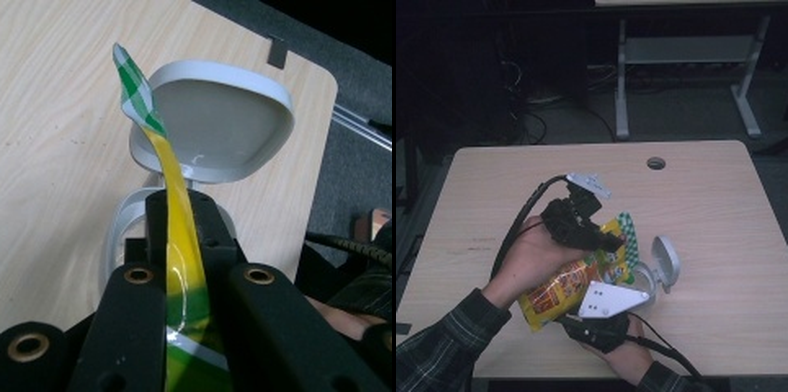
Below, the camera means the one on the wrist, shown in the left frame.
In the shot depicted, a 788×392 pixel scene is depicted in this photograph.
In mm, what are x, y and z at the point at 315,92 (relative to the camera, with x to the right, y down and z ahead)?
(141, -124, 447)

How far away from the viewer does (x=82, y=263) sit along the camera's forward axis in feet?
0.896

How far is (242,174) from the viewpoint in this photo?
21.2cm

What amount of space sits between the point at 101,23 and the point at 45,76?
0.099 meters

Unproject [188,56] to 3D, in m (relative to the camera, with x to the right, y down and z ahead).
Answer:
(-0.010, -0.158, 0.403)

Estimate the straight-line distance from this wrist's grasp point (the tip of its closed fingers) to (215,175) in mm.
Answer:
105

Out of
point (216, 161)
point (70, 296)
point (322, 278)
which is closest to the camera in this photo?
point (216, 161)

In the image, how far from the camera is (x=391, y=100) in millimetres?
1567

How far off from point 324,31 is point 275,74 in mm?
893

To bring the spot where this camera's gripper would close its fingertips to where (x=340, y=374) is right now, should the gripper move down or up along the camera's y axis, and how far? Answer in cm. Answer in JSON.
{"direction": "down", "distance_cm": 1.7}

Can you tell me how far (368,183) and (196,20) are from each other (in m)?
1.111

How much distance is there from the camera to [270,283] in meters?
0.073

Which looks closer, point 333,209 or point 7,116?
point 7,116

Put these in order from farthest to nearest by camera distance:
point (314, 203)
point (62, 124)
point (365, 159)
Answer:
point (365, 159) → point (314, 203) → point (62, 124)

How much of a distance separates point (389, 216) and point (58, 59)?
1.177 meters

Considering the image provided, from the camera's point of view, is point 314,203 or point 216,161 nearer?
point 216,161

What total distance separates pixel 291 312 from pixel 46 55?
14.30 inches

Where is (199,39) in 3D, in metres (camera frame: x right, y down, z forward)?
(0.003, -0.183, 0.420)

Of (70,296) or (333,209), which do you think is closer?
(70,296)

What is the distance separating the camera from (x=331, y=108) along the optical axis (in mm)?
444

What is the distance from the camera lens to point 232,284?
72 mm

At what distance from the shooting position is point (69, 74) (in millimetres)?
341

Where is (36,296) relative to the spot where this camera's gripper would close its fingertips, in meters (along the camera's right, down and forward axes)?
(-0.113, 0.068, 0.138)

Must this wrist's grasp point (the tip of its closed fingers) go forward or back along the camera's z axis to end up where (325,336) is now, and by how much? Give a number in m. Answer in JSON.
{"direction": "back", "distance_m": 0.055}

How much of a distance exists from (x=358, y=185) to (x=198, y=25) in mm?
1075

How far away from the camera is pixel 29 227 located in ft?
0.886

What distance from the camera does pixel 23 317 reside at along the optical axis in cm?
24.3
